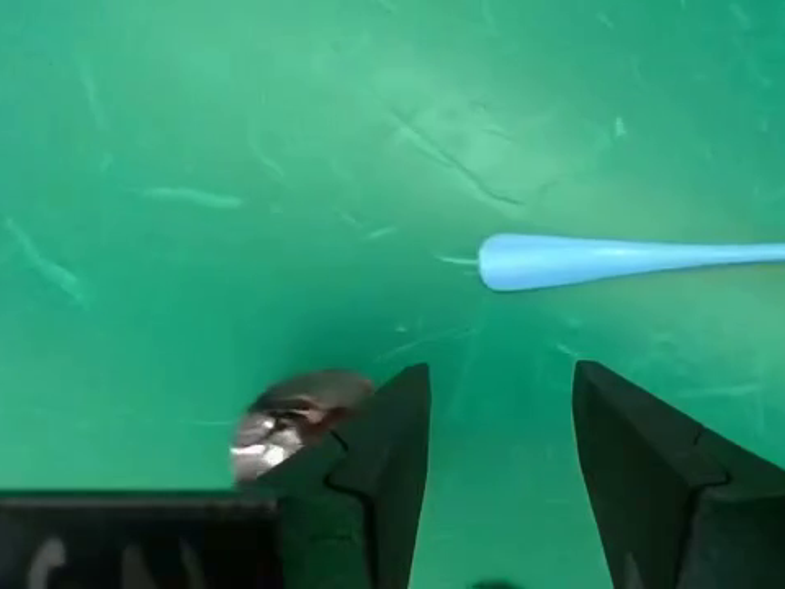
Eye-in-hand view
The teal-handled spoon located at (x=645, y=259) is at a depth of 0.175 m.
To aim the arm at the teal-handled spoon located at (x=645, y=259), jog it 0.056 m to the right and 0.006 m up.
